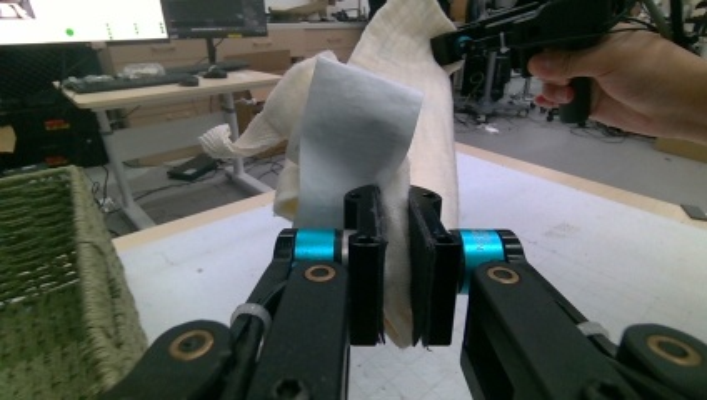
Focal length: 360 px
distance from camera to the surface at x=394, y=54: 0.28 m
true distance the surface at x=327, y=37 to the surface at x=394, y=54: 3.03 m
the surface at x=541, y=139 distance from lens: 2.98 m
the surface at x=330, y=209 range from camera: 0.13 m
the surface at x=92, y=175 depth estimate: 2.30 m
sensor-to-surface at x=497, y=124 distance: 3.41 m
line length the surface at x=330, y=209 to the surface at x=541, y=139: 3.29 m
